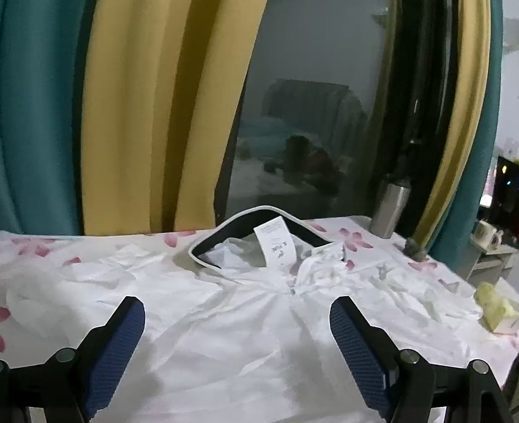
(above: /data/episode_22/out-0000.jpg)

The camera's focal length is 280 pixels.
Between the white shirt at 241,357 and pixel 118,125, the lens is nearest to the white shirt at 241,357.
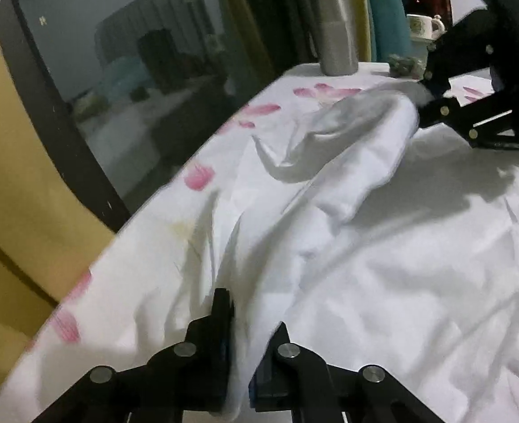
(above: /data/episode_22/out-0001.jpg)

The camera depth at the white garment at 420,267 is 14 centimeters.
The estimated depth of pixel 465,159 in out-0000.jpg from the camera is 82 centimeters.
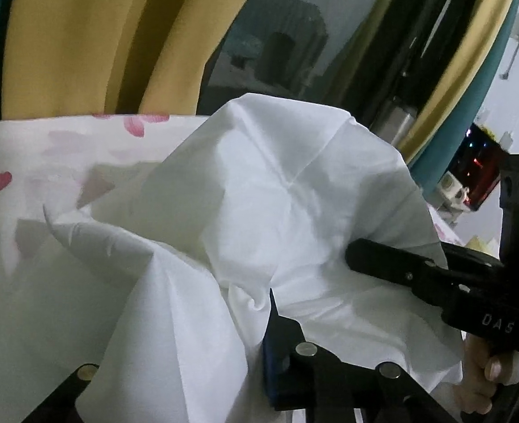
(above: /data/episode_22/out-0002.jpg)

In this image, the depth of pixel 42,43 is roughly 16 centimeters.
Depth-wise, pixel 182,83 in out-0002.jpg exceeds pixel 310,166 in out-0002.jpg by 16 centimeters.
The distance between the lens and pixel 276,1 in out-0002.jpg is 58 centimeters.
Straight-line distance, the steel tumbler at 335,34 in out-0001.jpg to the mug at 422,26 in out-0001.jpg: 66 centimeters.
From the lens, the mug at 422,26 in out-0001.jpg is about 66 centimeters away.
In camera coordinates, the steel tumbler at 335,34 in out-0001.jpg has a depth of 36 centimeters.
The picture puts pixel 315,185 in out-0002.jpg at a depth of 15 centimeters.
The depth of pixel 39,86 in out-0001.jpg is 19 centimeters.
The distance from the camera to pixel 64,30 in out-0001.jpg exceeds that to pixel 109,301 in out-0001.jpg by 12 centimeters.
